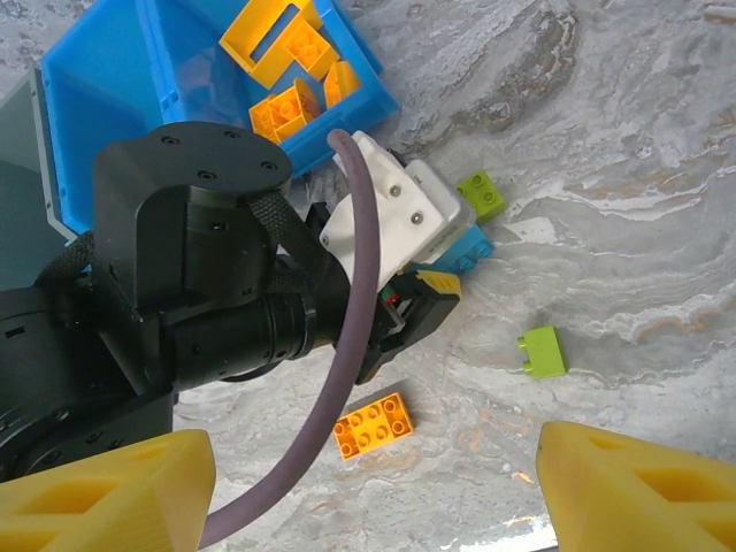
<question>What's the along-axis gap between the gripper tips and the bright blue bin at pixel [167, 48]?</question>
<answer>Around 35.3 cm.</answer>
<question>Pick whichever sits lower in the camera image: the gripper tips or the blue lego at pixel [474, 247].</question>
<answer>The gripper tips.</answer>
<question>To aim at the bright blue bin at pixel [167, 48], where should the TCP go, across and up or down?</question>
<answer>17.1 cm left, 8.6 cm up.</answer>
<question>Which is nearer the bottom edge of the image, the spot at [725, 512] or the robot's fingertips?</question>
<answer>The spot at [725, 512].</answer>
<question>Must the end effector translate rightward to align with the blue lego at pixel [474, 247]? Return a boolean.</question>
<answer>True</answer>
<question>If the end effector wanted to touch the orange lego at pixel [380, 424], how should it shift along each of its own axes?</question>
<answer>0.8 cm right, 17.5 cm down, 19.0 cm forward.</answer>
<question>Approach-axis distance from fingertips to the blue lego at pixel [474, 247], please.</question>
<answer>Around 23.1 cm.</answer>
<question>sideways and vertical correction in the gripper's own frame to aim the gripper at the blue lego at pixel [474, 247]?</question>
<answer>7.5 cm right, 4.7 cm down.</answer>
